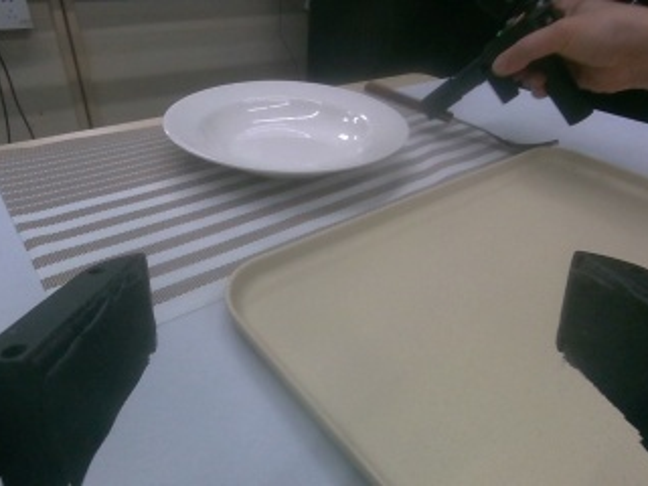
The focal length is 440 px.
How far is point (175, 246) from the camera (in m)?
0.288
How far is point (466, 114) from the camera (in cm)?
53.7
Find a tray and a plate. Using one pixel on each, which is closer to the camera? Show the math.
Tray: pixel (397, 310), depth ≈ 24.5 cm
Plate: pixel (282, 128), depth ≈ 44.2 cm
Depths: 24.5 < 44.2
Closer: tray
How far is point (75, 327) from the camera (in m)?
0.067
